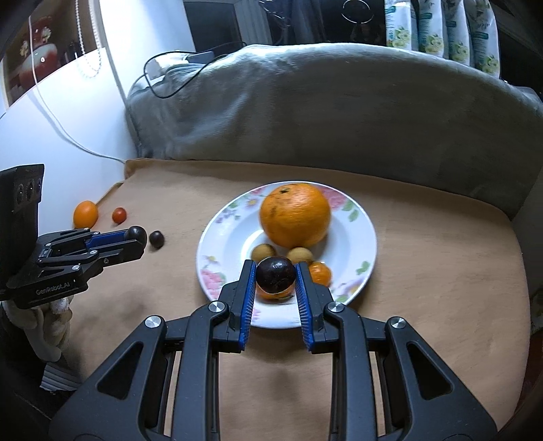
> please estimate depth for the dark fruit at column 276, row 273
0.113 meters
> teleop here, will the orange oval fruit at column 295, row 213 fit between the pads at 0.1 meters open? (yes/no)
yes
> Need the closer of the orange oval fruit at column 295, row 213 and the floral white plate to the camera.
the orange oval fruit
